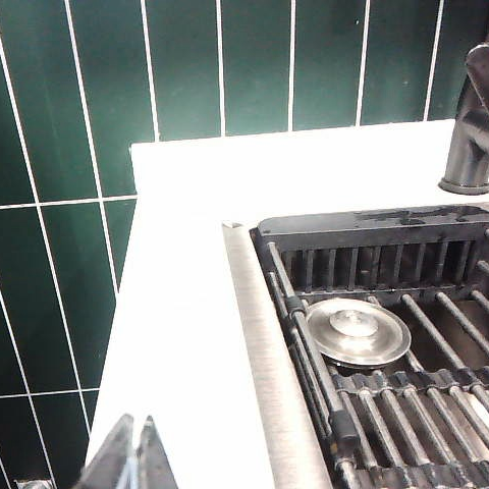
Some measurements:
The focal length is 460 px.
Prompt: Determine whether the round steel lid is positioned to the right of the gripper in the frame.
a. No b. Yes
Response: b.

Prompt: Would moving the gripper 10 cm in its pointing direction leave it still before the round steel lid?
a. No b. Yes
Response: b.

